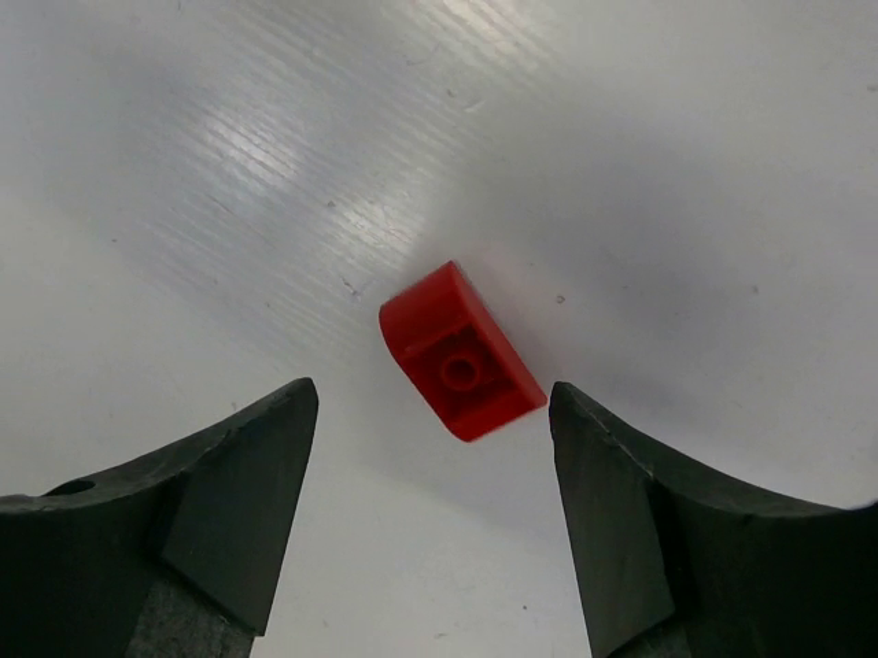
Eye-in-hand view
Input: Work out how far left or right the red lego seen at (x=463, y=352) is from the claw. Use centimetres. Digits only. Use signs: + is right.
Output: 0.9
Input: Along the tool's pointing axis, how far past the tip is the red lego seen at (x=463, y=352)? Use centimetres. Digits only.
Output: 2.1
